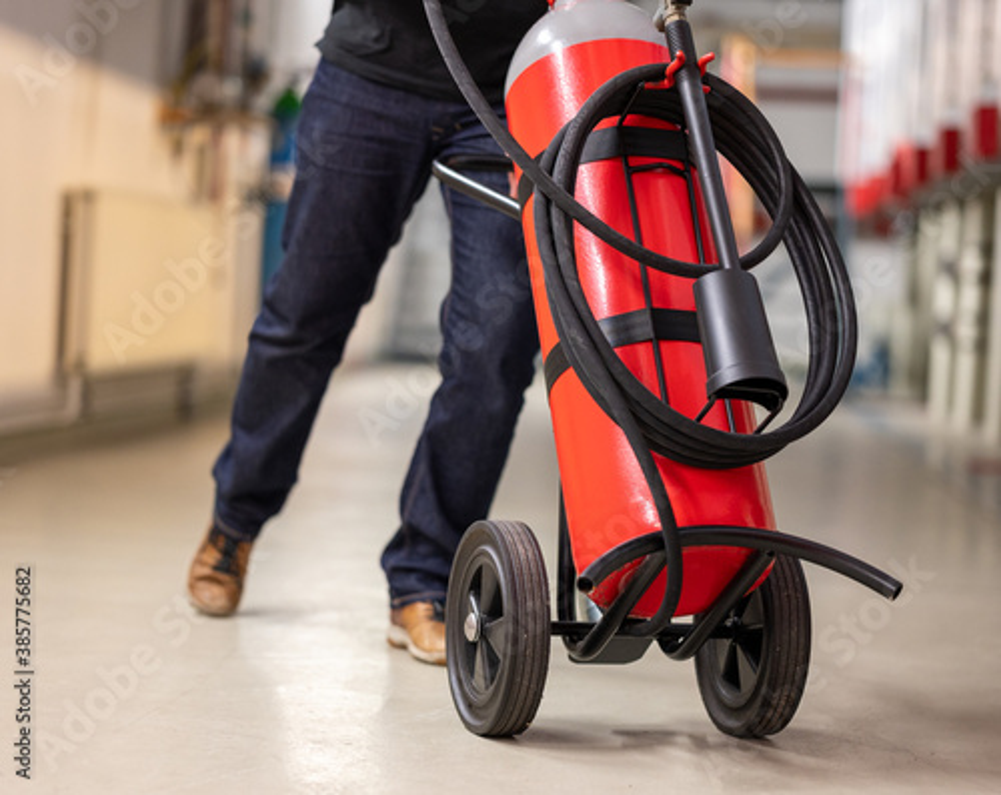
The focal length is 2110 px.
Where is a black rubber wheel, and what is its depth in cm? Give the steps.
Position in the image: (497, 627)
Endpoints: (495, 735), (499, 521)
Apparent size = sqrt((499 - 495)**2 + (735 - 521)**2) = 214 px
Physical size ~ 29.6 cm
Distance = focal length * physical size / apparent size = 2110 * 29.6 / 214 = 291.9 cm
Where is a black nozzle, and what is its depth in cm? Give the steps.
Position in the image: (737, 341)
Endpoints: (715, 271), (759, 405)
Apparent size = sqrt((759 - 715)**2 + (405 - 271)**2) = 141 px
Physical size ~ 18.1 cm
Distance = focal length * physical size / apparent size = 2110 * 18.1 / 141 = 270.9 cm
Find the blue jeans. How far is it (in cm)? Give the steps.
Position in the image: (329, 299)
Endpoints: (389, 87), (393, 603)
Apparent size = sqrt((393 - 389)**2 + (603 - 87)**2) = 516 px
Physical size ~ 83.9 cm
Distance = focal length * physical size / apparent size = 2110 * 83.9 / 516 = 343.1 cm
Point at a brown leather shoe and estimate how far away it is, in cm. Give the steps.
Position in the image: (219, 573)
Endpoints: (211, 613), (227, 535)
Apparent size = sqrt((227 - 211)**2 + (613 - 535)**2) = 80 px
Physical size ~ 13.7 cm
Distance = focal length * physical size / apparent size = 2110 * 13.7 / 80 = 361.3 cm
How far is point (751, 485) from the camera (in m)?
2.84
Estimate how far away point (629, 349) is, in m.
2.84
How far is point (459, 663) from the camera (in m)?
3.05
